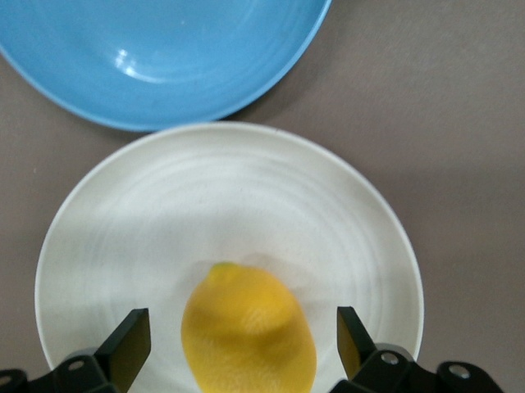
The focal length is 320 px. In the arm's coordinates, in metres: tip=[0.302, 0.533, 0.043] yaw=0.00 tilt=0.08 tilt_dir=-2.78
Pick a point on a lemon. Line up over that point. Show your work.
Lemon: pixel (247, 328)
Where the gripper would land: (243, 313)
Gap right in the image ≈ 0.004 m
Gap up in the image ≈ -0.001 m
Image right, in the arm's axes = (cos(yaw), sin(yaw)) = (cos(0.00), sin(0.00)) = (1.000, 0.000)
Image up, in the arm's axes = (-sin(yaw), cos(yaw)) = (0.000, 1.000)
Move = gap right * image right + gap up * image up = 0.004 * (1.000, 0.000) + (-0.001) * (0.000, 1.000) = (0.004, -0.001) m
New position = tip + move = (0.302, 0.533) + (0.004, -0.001) = (0.306, 0.532) m
Length of the move = sqrt(0.004^2 + (-0.001)^2) = 0.004 m
Already lined up (within 0.02 m)? 0.004 < 0.02, so yes
